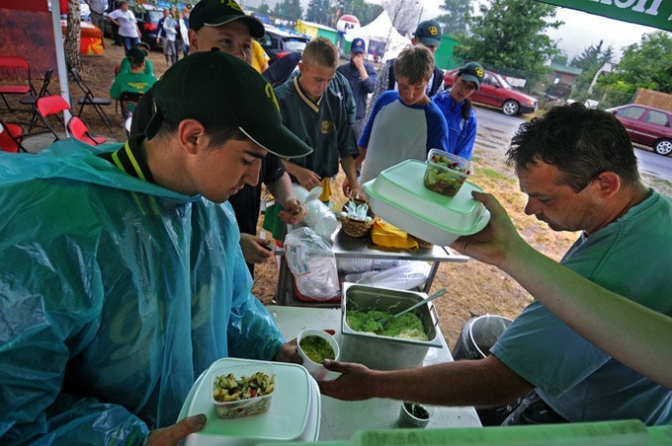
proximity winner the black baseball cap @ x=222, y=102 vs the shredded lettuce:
The black baseball cap.
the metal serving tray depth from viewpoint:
99.6 cm.
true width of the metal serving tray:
25.6 cm.
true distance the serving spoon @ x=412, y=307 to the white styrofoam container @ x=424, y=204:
36.8 cm.
